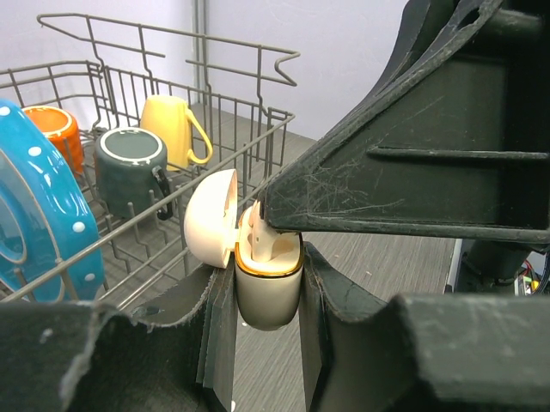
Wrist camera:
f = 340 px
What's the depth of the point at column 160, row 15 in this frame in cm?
About 74.9 centimetres
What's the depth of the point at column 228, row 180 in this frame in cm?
About 10.8 centimetres
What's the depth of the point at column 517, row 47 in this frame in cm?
About 9.6 centimetres
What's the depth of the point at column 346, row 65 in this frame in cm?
About 72.6 centimetres
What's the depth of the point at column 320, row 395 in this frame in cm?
About 7.7 centimetres
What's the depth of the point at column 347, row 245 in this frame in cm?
About 49.7 centimetres
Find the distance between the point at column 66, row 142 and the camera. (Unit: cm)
About 46.4 centimetres
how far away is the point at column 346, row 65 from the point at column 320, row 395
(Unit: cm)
About 75.2 centimetres
